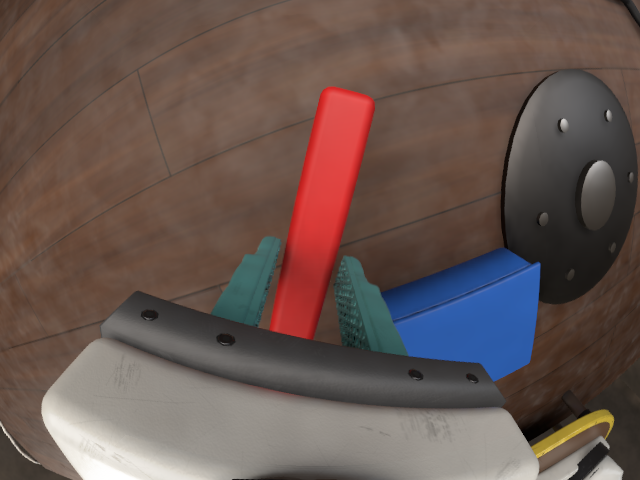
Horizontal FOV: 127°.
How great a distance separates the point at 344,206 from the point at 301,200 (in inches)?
0.99

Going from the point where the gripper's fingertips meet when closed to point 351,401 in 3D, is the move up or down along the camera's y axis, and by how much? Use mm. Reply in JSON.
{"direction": "down", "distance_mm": 21}

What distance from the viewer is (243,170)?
0.248 meters

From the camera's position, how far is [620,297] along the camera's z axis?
32.3 centimetres

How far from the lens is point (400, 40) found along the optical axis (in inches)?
8.41

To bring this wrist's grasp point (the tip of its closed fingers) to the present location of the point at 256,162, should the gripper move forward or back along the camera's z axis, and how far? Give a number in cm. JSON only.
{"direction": "forward", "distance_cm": 6.2}

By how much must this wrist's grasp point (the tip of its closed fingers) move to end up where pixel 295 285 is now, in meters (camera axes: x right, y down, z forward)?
(-0.008, 0.013, -0.005)

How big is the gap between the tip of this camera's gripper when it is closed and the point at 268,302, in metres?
0.125

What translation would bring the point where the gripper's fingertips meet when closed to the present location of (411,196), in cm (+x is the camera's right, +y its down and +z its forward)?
(9.4, -5.6, 7.5)

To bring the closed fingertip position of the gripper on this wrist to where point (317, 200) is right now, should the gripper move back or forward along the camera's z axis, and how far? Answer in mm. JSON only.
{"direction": "back", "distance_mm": 21}

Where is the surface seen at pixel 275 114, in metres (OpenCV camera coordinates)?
(-0.039, -0.110, 0.234)

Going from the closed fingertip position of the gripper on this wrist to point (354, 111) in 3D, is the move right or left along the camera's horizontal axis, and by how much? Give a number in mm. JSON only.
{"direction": "right", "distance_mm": 27}

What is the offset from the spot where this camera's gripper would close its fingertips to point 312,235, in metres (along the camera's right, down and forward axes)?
(0.003, -0.018, -0.015)

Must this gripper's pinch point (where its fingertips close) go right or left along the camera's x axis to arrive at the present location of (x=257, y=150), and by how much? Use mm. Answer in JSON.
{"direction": "left", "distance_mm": 48}

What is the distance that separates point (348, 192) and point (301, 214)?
30mm

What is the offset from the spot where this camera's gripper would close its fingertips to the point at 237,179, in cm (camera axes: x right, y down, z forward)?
(-6.7, -7.0, 6.6)

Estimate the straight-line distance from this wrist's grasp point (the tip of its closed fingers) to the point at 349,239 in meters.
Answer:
0.095

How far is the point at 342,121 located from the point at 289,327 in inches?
5.35

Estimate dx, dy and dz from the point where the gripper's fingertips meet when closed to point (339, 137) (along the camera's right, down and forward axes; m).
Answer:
(0.019, -0.072, -0.032)

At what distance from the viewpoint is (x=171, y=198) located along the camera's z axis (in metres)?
0.253
